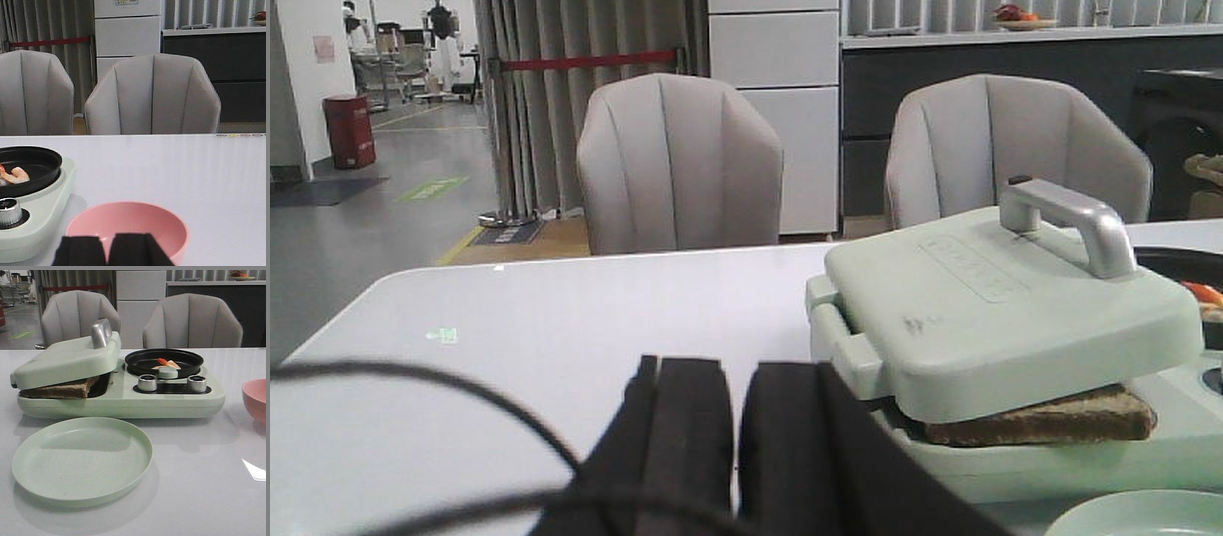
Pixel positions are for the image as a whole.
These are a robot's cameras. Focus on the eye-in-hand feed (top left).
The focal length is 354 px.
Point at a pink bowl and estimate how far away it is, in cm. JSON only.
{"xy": [128, 225], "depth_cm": 44.9}
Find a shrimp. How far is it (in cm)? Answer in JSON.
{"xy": [11, 174], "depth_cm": 52.6}
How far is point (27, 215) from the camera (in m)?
0.42
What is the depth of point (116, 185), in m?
0.64
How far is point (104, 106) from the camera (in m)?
1.31
